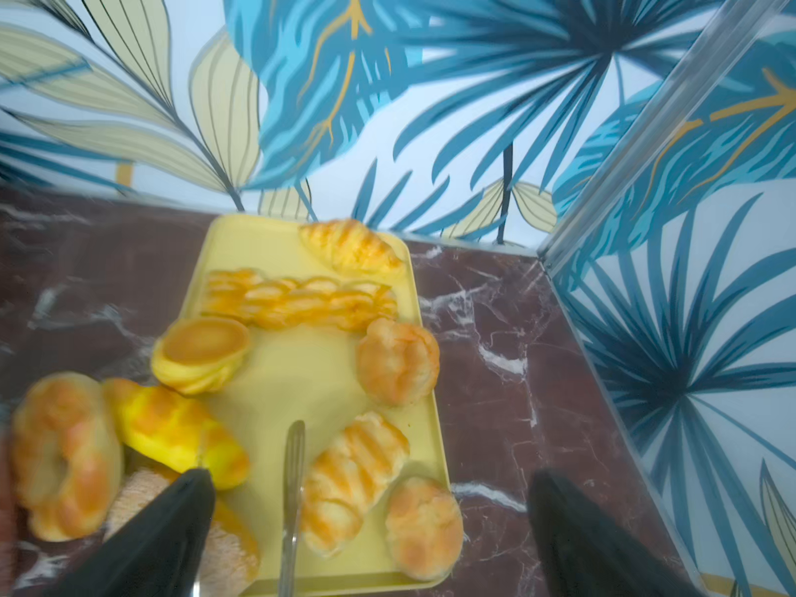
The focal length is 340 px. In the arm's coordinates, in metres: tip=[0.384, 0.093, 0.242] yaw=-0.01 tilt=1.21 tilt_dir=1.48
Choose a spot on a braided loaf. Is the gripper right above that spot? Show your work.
Braided loaf: pixel (297, 302)
Going straight down, the gripper lands at: (309, 572)
Gap right in the picture ≈ -0.043 m
Gap up in the picture ≈ 0.218 m
Picture right, in the arm's axes = (cos(yaw), sin(yaw)) = (cos(-0.01), sin(-0.01)) = (1.000, -0.010)
Picture up, in the arm's axes = (-sin(yaw), cos(yaw)) = (0.010, 1.000)
Move = gap right × picture right + gap up × picture up = -0.043 × (1.000, -0.010) + 0.218 × (0.010, 1.000) = (-0.041, 0.218) m
Goal = tip + move = (0.384, 0.093) + (-0.041, 0.218) = (0.343, 0.311) m
Length of the move = √((-0.041)² + 0.218²) = 0.222 m
Lined up (within 0.02 m)? 0.222 ≥ 0.02, so no
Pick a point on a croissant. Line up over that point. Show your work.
Croissant: pixel (353, 248)
Going straight down, the gripper lands at: (309, 572)
Gap right in the picture ≈ 0.013 m
Gap up in the picture ≈ 0.299 m
Picture right, in the arm's axes = (cos(yaw), sin(yaw)) = (cos(-0.01), sin(-0.01)) = (1.000, -0.010)
Picture up, in the arm's axes = (-sin(yaw), cos(yaw)) = (0.010, 1.000)
Move = gap right × picture right + gap up × picture up = 0.013 × (1.000, -0.010) + 0.299 × (0.010, 1.000) = (0.016, 0.299) m
Goal = tip + move = (0.384, 0.093) + (0.016, 0.299) = (0.400, 0.392) m
Length of the move = √(0.016² + 0.299²) = 0.299 m
Lined up to begin with (within 0.02 m)? 0.299 ≥ 0.02, so no
